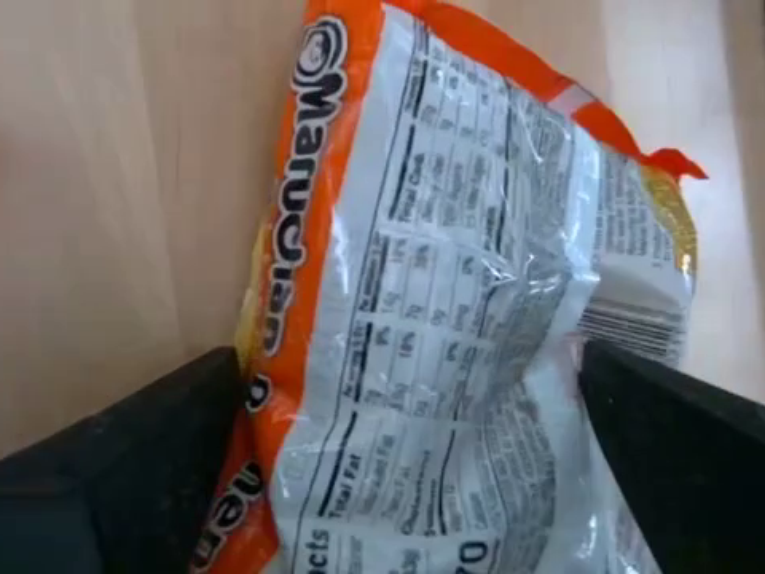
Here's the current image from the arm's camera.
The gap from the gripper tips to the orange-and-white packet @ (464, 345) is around 1.9 centimetres.
